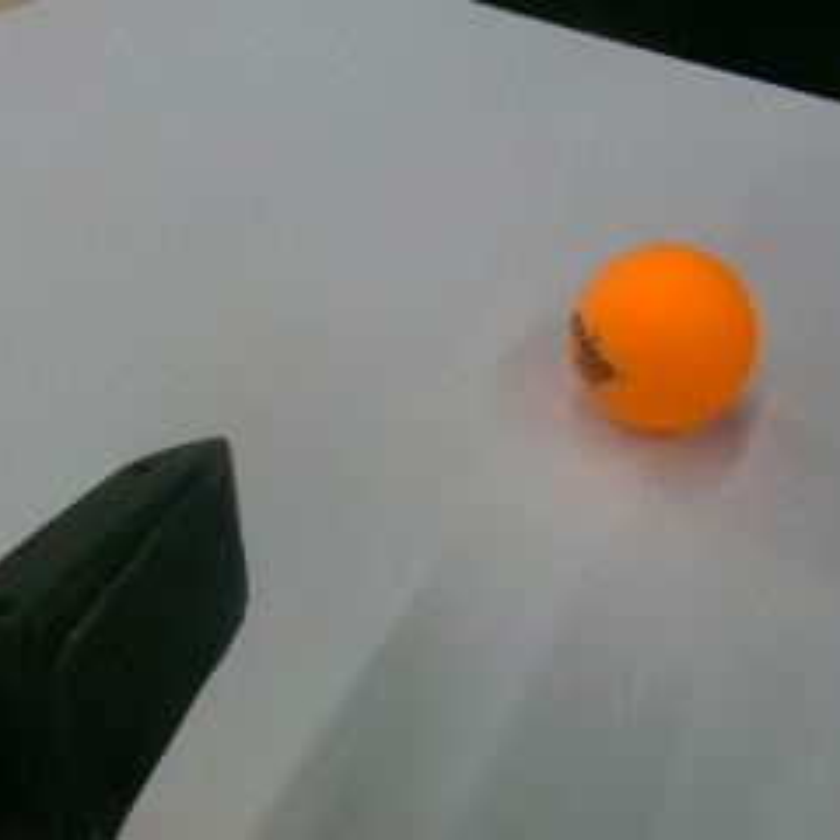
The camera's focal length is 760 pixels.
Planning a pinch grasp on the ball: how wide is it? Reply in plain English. roughly 3.8 centimetres
